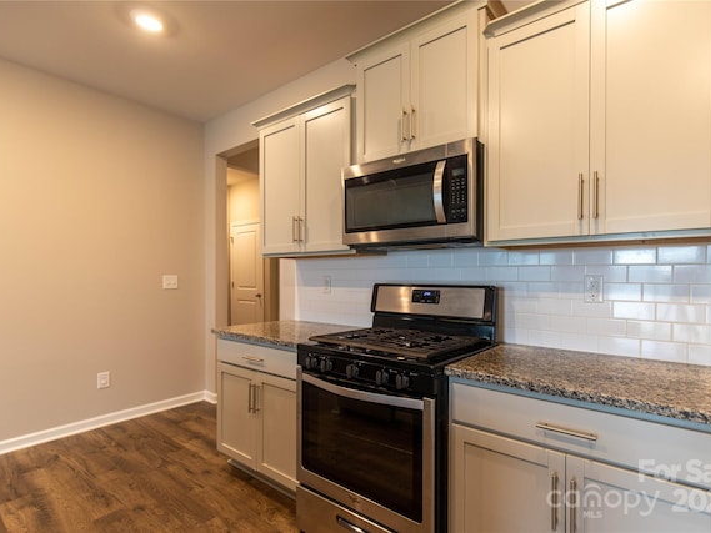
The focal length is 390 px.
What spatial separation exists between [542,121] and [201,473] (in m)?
2.71

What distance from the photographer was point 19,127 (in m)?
2.87

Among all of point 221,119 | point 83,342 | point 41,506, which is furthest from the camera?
point 221,119

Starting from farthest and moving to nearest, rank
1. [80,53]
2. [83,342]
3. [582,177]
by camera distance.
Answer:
[83,342]
[80,53]
[582,177]

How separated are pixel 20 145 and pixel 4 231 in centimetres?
63

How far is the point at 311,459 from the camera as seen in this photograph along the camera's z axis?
1872mm

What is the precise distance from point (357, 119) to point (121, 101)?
95.5 inches

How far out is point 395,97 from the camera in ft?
6.46

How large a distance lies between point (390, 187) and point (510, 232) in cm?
62

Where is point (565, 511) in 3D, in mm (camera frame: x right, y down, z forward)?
(657, 766, 1208)

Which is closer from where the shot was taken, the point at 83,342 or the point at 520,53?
the point at 520,53

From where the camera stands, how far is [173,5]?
219 centimetres

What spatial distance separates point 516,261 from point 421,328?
2.00 ft

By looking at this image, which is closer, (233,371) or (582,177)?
(582,177)

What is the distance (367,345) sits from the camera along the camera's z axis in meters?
1.73

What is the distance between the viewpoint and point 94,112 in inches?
127

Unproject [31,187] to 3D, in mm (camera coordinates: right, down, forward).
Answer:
(-2341, -570, 2922)

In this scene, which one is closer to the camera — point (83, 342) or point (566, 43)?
point (566, 43)

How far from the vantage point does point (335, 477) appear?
5.79 ft

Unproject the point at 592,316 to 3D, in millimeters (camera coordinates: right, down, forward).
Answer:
(1036, 218, 1681)

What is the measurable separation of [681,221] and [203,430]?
3330mm

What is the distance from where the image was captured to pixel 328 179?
2.33 metres

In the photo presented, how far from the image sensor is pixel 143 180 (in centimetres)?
352
